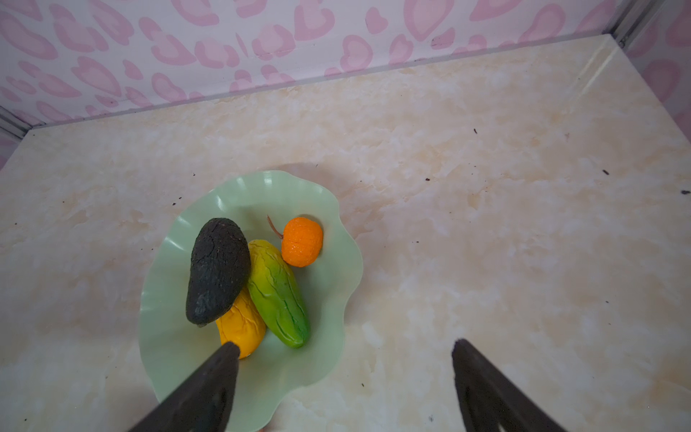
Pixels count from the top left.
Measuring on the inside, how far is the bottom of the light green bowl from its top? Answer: ~5.4 centimeters.
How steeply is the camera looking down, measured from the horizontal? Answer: ~63°.
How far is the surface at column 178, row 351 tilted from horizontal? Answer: ~51°.
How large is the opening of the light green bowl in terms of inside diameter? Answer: ~21.0 centimeters.
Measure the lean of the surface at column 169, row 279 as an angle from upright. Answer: ~44°.
